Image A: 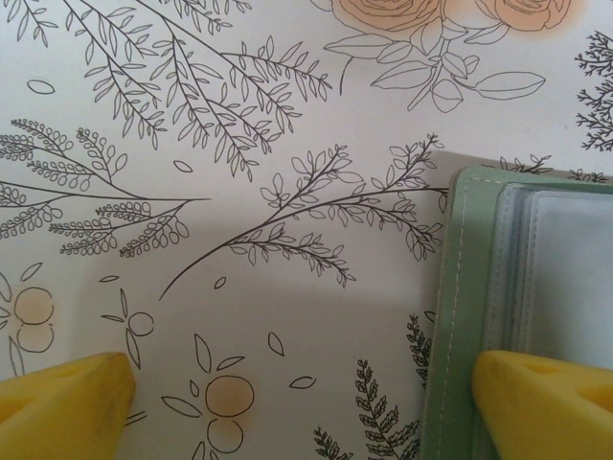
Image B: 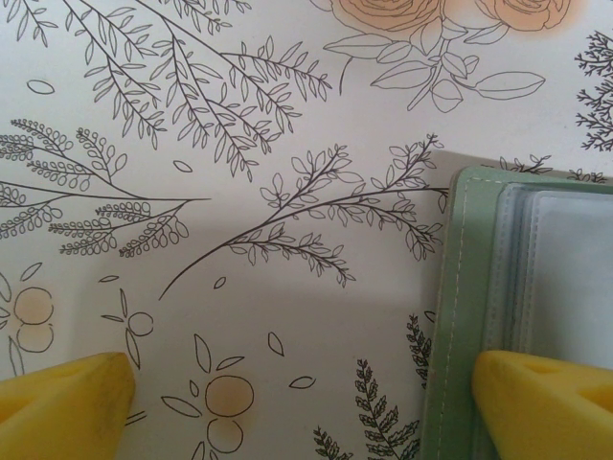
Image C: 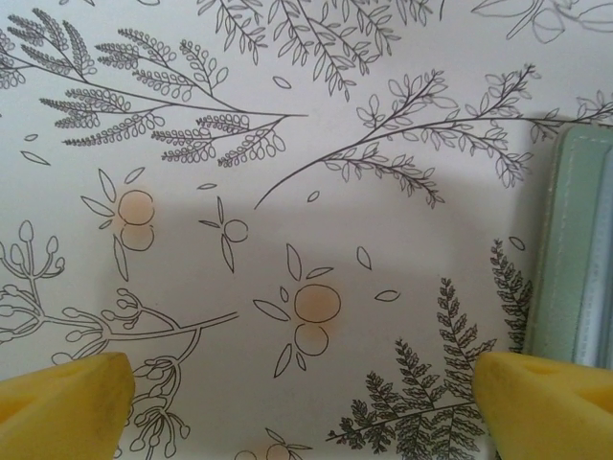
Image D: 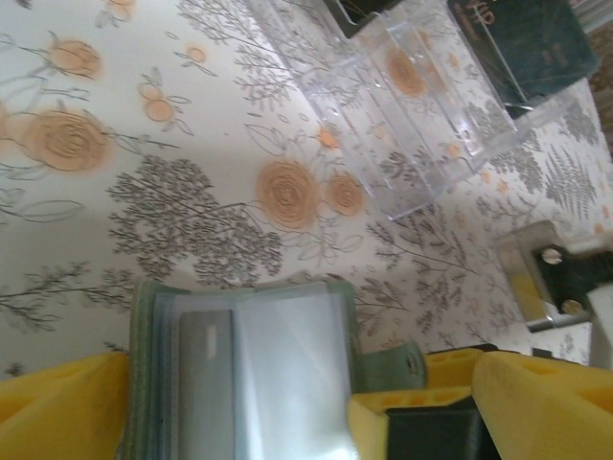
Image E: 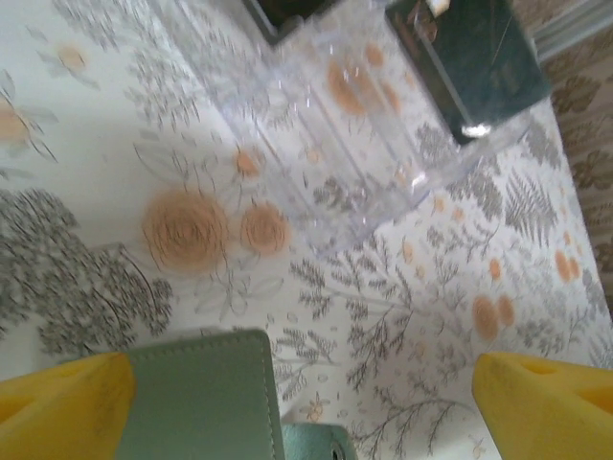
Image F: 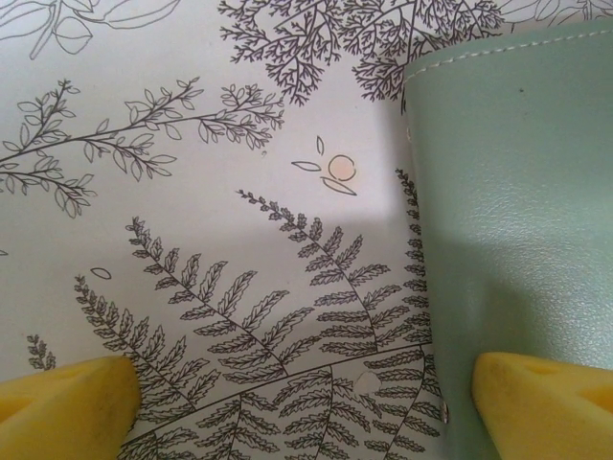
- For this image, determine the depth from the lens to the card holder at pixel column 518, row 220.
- 8.7 centimeters
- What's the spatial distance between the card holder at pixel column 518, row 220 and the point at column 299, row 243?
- 5.4 centimeters
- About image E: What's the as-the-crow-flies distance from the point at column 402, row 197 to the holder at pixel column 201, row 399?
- 20.1 centimeters
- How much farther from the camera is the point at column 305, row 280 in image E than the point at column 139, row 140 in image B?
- 10.4 centimeters
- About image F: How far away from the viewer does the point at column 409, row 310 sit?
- 10.2 centimeters
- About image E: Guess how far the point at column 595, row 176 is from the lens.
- 59.5 centimeters
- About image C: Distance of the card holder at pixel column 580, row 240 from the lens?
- 9.7 centimeters
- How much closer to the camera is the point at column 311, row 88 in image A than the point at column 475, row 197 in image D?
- 21.5 centimeters
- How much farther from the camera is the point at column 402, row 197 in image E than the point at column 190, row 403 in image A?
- 18.8 centimeters
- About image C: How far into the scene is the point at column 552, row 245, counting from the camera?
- 9.8 centimeters
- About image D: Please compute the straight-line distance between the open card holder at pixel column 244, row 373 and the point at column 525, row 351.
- 25.9 centimeters
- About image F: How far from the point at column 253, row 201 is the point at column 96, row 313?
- 4.9 centimeters
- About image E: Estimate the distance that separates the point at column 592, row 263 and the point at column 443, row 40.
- 49.6 centimeters
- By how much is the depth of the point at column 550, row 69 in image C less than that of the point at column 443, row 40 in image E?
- 9.1 centimeters
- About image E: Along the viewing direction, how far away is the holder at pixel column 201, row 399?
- 14.9 centimeters
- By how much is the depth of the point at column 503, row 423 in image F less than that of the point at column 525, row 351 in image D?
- 22.6 centimeters
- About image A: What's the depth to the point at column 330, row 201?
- 10.3 centimeters
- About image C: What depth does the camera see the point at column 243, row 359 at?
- 10.4 centimeters
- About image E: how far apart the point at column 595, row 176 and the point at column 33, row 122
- 72.8 centimeters
